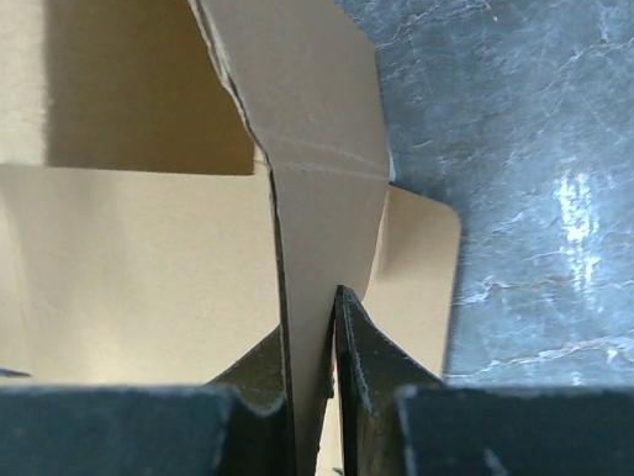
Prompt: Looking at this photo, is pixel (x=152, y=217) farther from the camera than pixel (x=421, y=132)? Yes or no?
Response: Yes

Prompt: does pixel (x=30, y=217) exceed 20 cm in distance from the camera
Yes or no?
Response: Yes

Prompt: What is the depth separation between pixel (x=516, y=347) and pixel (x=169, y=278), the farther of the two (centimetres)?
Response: 7.1 cm

